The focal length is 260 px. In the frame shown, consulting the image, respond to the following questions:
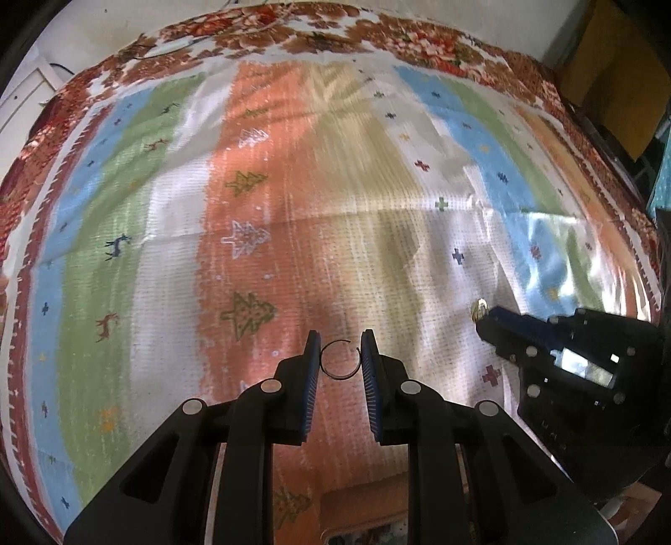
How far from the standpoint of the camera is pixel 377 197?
0.238 meters

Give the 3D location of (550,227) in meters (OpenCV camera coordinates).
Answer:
(0.306, -0.072, 0.279)

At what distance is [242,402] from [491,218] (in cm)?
29.5

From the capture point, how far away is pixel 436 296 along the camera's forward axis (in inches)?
8.24

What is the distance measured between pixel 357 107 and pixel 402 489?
437mm

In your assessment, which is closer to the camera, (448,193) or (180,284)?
(180,284)

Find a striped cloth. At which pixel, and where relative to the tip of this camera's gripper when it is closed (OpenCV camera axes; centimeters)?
(293, 176), offset (-4.6, -13.5, 11.0)

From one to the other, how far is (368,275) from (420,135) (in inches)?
8.70

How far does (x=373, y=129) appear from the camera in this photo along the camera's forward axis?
0.289 m

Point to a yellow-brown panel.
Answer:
[607, 63]

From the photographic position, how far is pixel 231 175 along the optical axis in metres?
0.234

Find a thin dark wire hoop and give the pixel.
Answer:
(335, 376)

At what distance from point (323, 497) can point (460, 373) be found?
14.6 centimetres

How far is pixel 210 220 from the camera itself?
0.211m

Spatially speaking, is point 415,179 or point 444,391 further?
point 415,179

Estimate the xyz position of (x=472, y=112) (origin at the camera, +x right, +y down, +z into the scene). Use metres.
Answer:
(0.253, -0.315, 0.373)

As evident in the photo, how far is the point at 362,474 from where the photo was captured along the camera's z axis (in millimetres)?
148

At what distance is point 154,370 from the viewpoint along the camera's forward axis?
15.1 centimetres

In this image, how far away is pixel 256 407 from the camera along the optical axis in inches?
2.45

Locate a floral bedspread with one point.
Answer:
[293, 37]
